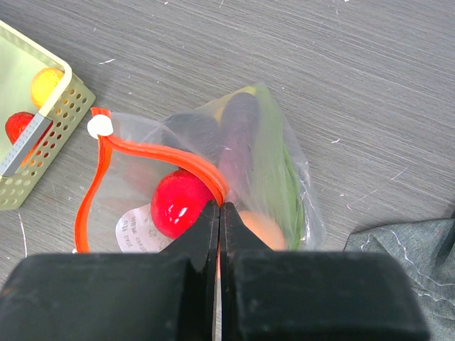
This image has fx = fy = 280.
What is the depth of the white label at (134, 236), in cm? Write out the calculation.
Real span ≈ 4.1 cm
Edge pixels: (119, 247), (154, 224)
Span in the image = sqrt((154 - 119)^2 + (247 - 224)^2) = 42 px
Depth = focal length * real span / span in the image = 280 * 4.1 / 42 = 27.3 cm
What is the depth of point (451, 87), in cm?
37.6
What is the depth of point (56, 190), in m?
0.38
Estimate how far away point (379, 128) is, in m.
0.37
